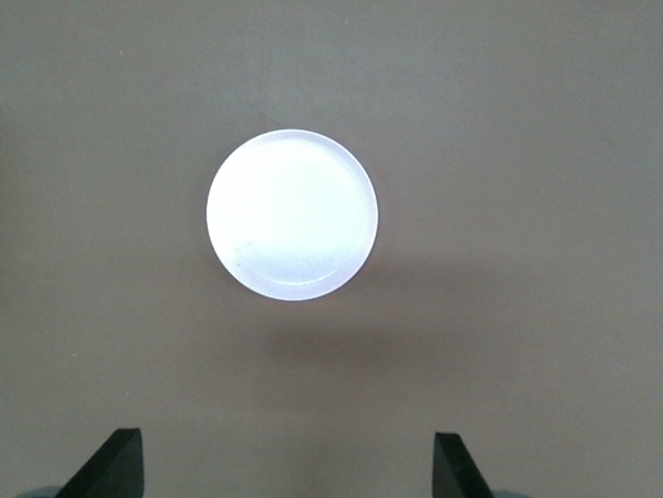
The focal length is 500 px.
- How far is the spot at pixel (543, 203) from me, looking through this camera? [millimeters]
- 546 millimeters.
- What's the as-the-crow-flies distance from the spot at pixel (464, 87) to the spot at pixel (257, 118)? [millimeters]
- 222 millimeters.
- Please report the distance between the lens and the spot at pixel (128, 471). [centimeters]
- 13.9 centimeters.
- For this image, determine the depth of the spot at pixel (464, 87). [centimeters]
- 52.7 centimeters.
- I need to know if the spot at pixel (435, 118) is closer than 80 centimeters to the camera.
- Yes.
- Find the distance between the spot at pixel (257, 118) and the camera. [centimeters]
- 53.5 centimeters.
